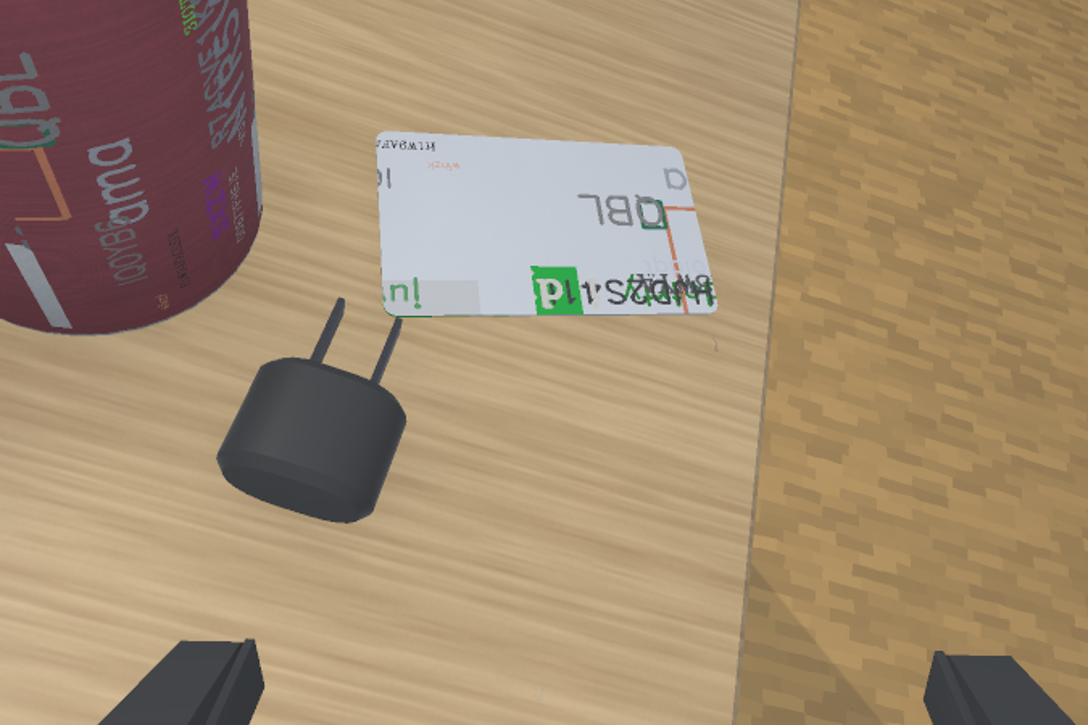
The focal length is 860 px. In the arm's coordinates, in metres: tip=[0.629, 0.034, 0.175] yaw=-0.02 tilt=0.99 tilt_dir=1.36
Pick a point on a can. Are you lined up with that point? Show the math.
Can: pixel (123, 89)
Going straight down, the gripper lands at: (480, 712)
Offset right in the picture ≈ -0.070 m
Offset up in the picture ≈ 0.074 m
Picture right, in the arm's axes = (cos(yaw), sin(yaw)) = (cos(-0.02), sin(-0.02)) = (1.000, -0.020)
Picture up, in the arm's axes = (-sin(yaw), cos(yaw)) = (0.020, 1.000)
Move = offset right × picture right + offset up × picture up = -0.070 × (1.000, -0.020) + 0.074 × (0.020, 1.000) = (-0.069, 0.075) m
New position = tip + move = (0.629, 0.034) + (-0.069, 0.075) = (0.560, 0.109) m
Length of the move = √((-0.069)² + 0.075²) = 0.102 m
Lined up (within 0.02 m)? 0.102 ≥ 0.02, so no
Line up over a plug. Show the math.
Plug: pixel (316, 434)
Going straight down, the gripper lands at: (480, 712)
Offset right in the picture ≈ -0.038 m
Offset up in the picture ≈ 0.043 m
Picture right, in the arm's axes = (cos(yaw), sin(yaw)) = (cos(-0.02), sin(-0.02)) = (1.000, -0.020)
Picture up, in the arm's axes = (-sin(yaw), cos(yaw)) = (0.020, 1.000)
Move = offset right × picture right + offset up × picture up = -0.038 × (1.000, -0.020) + 0.043 × (0.020, 1.000) = (-0.037, 0.044) m
New position = tip + move = (0.629, 0.034) + (-0.037, 0.044) = (0.592, 0.078) m
Length of the move = √((-0.037)² + 0.044²) = 0.057 m
Lined up already (within 0.02 m)? 0.057 ≥ 0.02, so no
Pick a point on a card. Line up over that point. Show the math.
Card: pixel (537, 229)
Going straight down, the gripper lands at: (480, 712)
Offset right in the picture ≈ 0.006 m
Offset up in the picture ≈ 0.112 m
Picture right, in the arm's axes = (cos(yaw), sin(yaw)) = (cos(-0.02), sin(-0.02)) = (1.000, -0.020)
Picture up, in the arm's axes = (-sin(yaw), cos(yaw)) = (0.020, 1.000)
Move = offset right × picture right + offset up × picture up = 0.006 × (1.000, -0.020) + 0.112 × (0.020, 1.000) = (0.008, 0.112) m
New position = tip + move = (0.629, 0.034) + (0.008, 0.112) = (0.637, 0.146) m
Length of the move = √(0.008² + 0.112²) = 0.112 m
Lined up already (within 0.02 m)? 0.112 ≥ 0.02, so no
